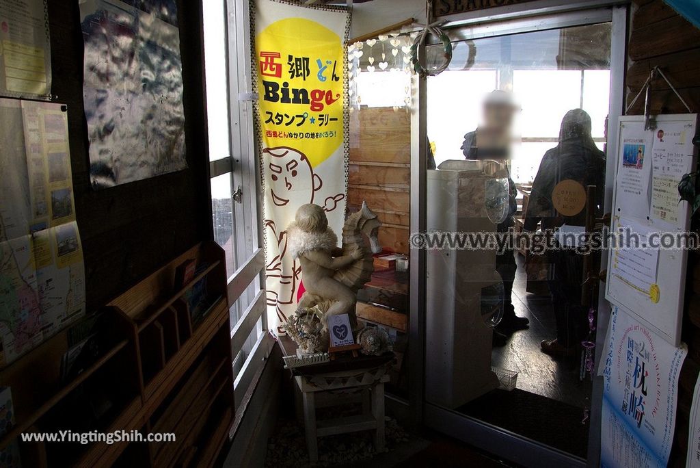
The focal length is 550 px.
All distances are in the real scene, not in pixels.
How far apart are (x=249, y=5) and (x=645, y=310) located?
2123mm

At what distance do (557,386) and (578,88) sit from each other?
53.9 inches

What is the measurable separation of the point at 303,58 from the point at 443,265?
1252 mm

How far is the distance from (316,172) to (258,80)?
1.73ft

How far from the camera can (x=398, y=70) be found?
277cm

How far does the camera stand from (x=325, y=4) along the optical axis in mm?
2766

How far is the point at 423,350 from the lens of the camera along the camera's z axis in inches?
118

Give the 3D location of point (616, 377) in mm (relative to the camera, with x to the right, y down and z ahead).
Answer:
(1006, 540, 2088)

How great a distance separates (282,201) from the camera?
284 cm

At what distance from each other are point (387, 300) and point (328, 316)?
498 millimetres

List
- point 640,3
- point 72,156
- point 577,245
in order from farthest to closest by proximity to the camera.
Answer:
point 577,245, point 640,3, point 72,156

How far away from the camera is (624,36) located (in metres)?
2.12

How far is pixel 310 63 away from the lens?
107 inches

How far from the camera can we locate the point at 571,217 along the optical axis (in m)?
2.41

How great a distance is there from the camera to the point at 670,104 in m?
1.77

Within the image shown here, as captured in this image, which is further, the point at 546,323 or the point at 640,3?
the point at 546,323

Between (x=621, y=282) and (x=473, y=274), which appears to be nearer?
(x=621, y=282)

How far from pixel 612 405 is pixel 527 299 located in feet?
2.10

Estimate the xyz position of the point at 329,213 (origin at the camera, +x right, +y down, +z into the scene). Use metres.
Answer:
(-0.10, -0.11, 2.87)

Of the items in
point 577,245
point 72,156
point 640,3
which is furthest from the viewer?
point 577,245

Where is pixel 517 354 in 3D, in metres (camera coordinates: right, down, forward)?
(0.84, 0.60, 2.78)

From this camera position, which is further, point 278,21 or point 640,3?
point 278,21

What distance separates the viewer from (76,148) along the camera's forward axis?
1.17 metres
